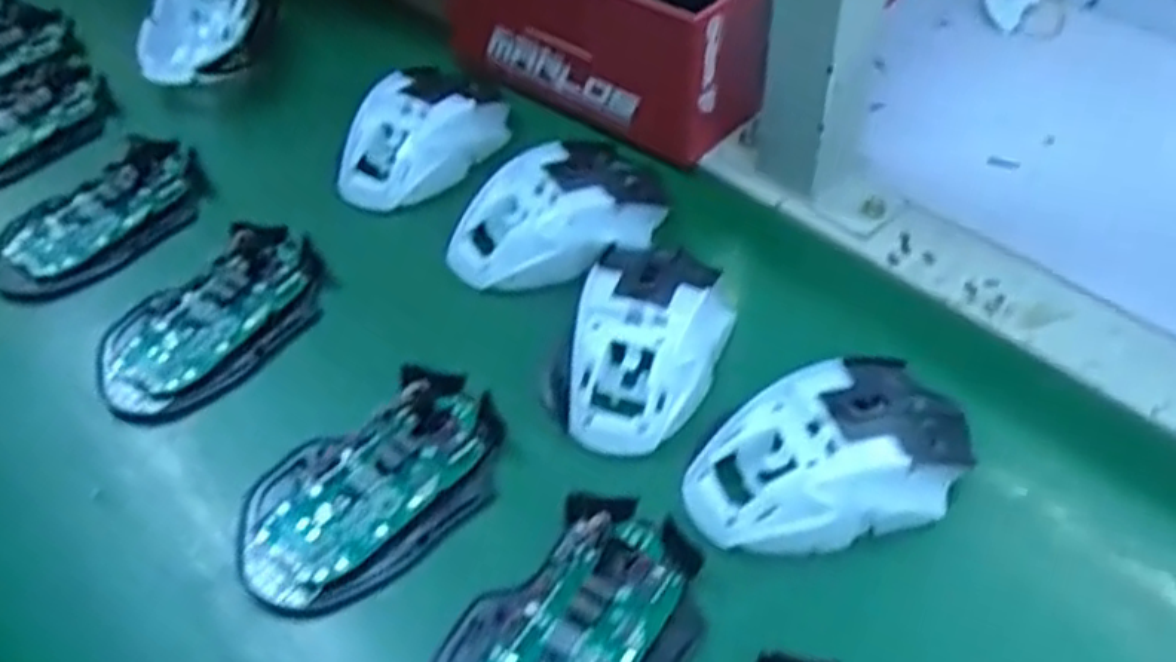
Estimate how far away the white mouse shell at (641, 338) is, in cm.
42.1
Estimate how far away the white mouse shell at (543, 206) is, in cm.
48.2
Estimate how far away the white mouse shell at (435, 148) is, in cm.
54.0
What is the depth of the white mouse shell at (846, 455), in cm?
37.7
